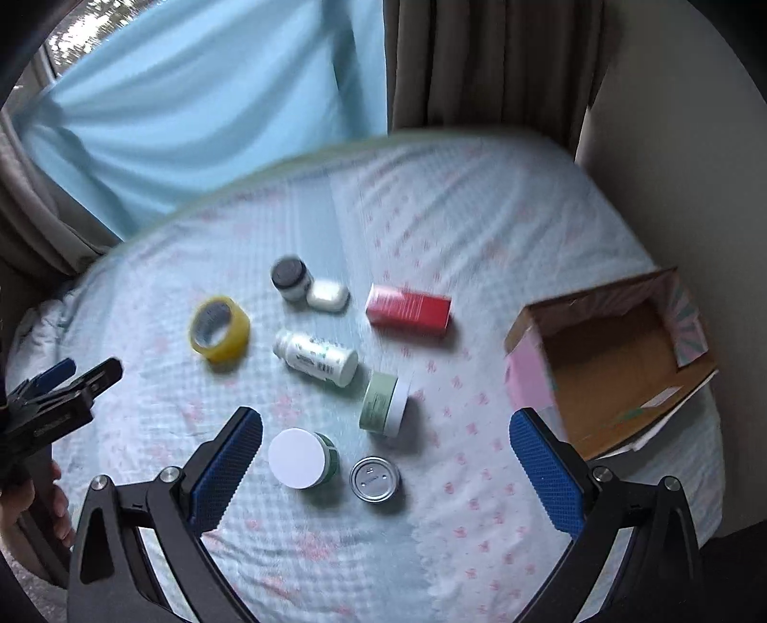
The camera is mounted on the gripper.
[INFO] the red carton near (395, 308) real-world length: 4.0 inches
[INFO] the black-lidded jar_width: 2.0 inches
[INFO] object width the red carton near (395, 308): 1.9 inches
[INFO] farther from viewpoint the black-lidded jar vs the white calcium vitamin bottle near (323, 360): the black-lidded jar
